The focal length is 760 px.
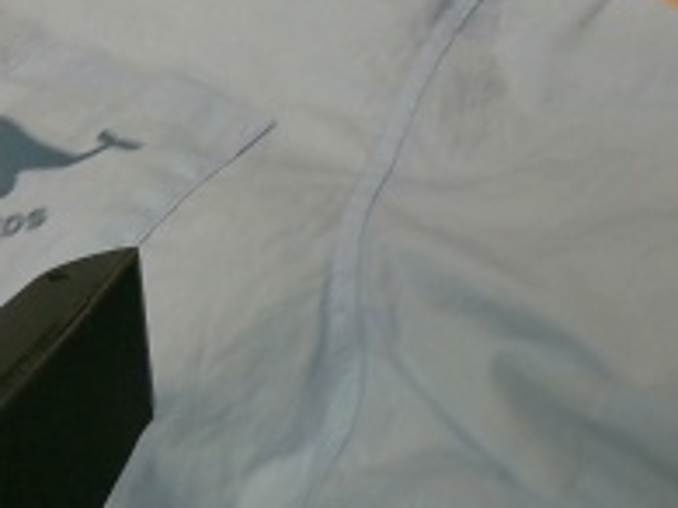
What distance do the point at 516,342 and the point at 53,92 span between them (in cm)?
15.7

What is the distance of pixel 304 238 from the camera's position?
0.196 meters

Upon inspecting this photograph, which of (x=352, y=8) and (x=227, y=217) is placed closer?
(x=227, y=217)

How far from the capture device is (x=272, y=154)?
0.209 meters

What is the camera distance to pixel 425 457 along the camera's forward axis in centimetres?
16.3

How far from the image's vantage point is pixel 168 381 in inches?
7.30

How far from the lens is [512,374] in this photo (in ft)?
0.553

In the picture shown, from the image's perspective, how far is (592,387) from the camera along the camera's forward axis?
0.537 feet

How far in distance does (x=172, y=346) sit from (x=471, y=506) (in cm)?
8.1

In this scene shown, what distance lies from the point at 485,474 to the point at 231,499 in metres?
0.056

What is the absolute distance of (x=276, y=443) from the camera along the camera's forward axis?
0.570ft

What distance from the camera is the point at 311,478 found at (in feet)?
0.553

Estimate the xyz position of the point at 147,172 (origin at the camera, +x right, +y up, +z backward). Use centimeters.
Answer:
(-5.3, 2.3, -21.4)

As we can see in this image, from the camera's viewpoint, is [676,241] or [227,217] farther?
[227,217]

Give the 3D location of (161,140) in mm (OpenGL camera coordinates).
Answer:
(-50, 32, -218)

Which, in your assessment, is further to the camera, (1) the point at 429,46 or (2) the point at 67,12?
(2) the point at 67,12

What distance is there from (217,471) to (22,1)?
173mm

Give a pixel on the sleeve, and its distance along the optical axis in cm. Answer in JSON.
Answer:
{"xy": [627, 325], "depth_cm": 17.0}
